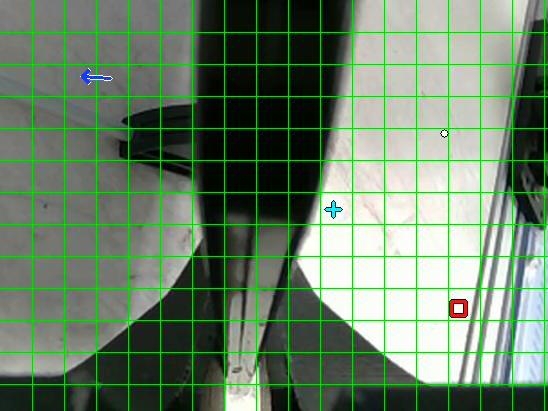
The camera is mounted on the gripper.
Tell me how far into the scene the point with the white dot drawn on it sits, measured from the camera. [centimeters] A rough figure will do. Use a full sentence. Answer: The distance between the lens and the point with the white dot drawn on it is 44 centimeters.
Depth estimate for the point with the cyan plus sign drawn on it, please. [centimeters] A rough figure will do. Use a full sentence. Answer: Measured from the camera, the point with the cyan plus sign drawn on it is 32 centimeters away.
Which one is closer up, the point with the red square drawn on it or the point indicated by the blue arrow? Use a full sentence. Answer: Depth-wise, of the point with the red square drawn on it and the point indicated by the blue arrow, the nearer is the point indicated by the blue arrow.
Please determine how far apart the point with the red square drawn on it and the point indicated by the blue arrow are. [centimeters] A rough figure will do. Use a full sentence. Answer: As the crow flies, the point with the red square drawn on it to the point indicated by the blue arrow is 30 centimeters.
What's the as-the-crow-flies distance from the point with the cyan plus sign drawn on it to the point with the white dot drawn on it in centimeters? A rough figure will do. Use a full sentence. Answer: The distance from the point with the cyan plus sign drawn on it to the point with the white dot drawn on it is 15 centimeters.
